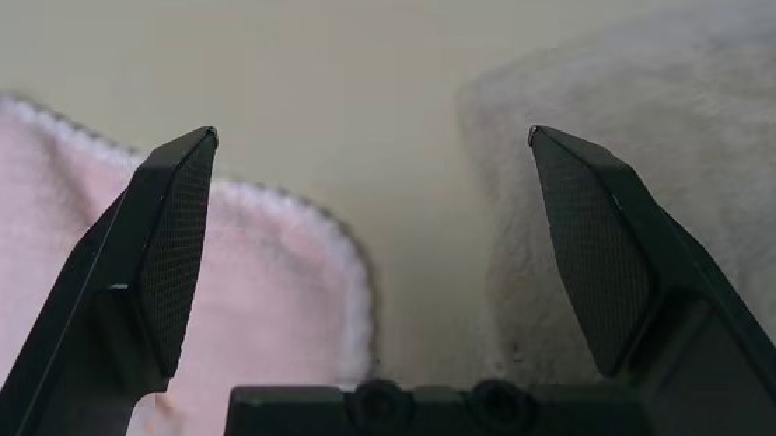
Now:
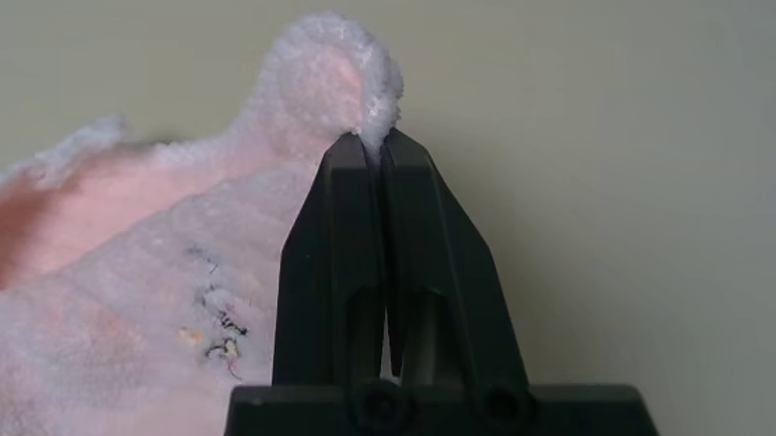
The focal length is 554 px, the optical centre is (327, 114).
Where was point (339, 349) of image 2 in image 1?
on the gripper
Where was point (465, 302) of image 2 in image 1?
on the gripper
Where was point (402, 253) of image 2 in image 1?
on the gripper
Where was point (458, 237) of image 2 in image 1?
on the gripper
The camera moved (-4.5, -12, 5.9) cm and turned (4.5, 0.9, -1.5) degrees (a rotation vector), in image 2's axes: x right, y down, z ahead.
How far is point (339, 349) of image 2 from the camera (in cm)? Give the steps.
Match in image 1: it moves with the camera, so can't triangulate
Estimated depth ~ 7.4 cm
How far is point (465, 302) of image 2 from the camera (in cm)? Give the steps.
Match in image 1: it moves with the camera, so can't triangulate
Estimated depth ~ 7.8 cm
